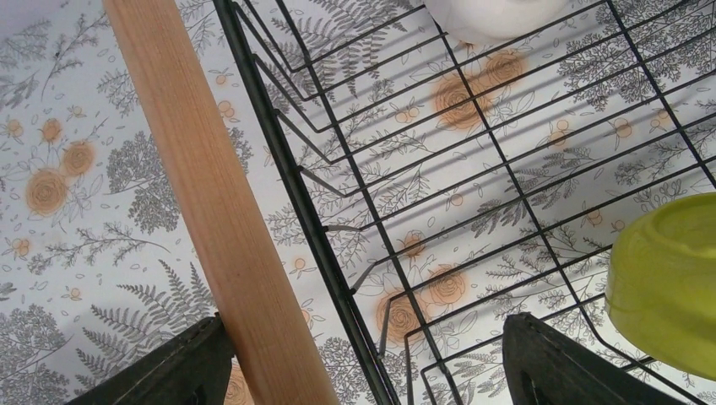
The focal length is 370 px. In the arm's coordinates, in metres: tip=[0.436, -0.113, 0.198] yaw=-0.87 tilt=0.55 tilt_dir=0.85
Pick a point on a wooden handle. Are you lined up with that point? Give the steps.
Wooden handle: pixel (267, 328)
Where the gripper would land: (389, 272)
Offset right in the picture ≈ -0.021 m
Offset up in the picture ≈ 0.005 m (as if seen from straight overhead; perspective puts the point's pixel below the landing spot)
Picture right, in the arm's axes = (cos(yaw), sin(yaw)) = (cos(-0.87), sin(-0.87)) = (0.645, -0.764)
Picture up, in the arm's axes = (-sin(yaw), cos(yaw)) = (0.764, 0.645)
Move = offset right × picture right + offset up × picture up = -0.021 × (0.645, -0.764) + 0.005 × (0.764, 0.645) = (-0.010, 0.019) m
Target = tip + move = (0.436, -0.113) + (-0.010, 0.019) = (0.426, -0.094) m
Distance to move = √((-0.010)² + 0.019²) = 0.021 m
Lined up (within 0.02 m)? 0.021 ≥ 0.02, so no
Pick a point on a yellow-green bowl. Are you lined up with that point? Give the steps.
Yellow-green bowl: pixel (662, 265)
Where the gripper would land: (389, 272)
Offset right in the picture ≈ 0.136 m
Offset up in the picture ≈ 0.011 m
Picture right, in the arm's axes = (cos(yaw), sin(yaw)) = (cos(-0.87), sin(-0.87)) = (0.645, -0.764)
Picture up, in the arm's axes = (-sin(yaw), cos(yaw)) = (0.764, 0.645)
Move = offset right × picture right + offset up × picture up = 0.136 × (0.645, -0.764) + 0.011 × (0.764, 0.645) = (0.096, -0.097) m
Target = tip + move = (0.436, -0.113) + (0.096, -0.097) = (0.532, -0.210) m
Distance to move = √(0.096² + (-0.097)²) = 0.136 m
Lined up (within 0.02 m)? 0.136 ≥ 0.02, so no
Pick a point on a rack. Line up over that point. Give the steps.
Rack: pixel (404, 143)
Where the gripper would land: (389, 272)
Offset right in the picture ≈ 0.014 m
Offset up in the picture ≈ 0.100 m
Picture right, in the arm's axes = (cos(yaw), sin(yaw)) = (cos(-0.87), sin(-0.87)) = (0.645, -0.764)
Picture up, in the arm's axes = (-sin(yaw), cos(yaw)) = (0.764, 0.645)
Move = offset right × picture right + offset up × picture up = 0.014 × (0.645, -0.764) + 0.100 × (0.764, 0.645) = (0.085, 0.054) m
Target = tip + move = (0.436, -0.113) + (0.085, 0.054) = (0.521, -0.059) m
Distance to move = √(0.085² + 0.054²) = 0.101 m
Lined up before moving (within 0.02 m)? 0.101 ≥ 0.02, so no
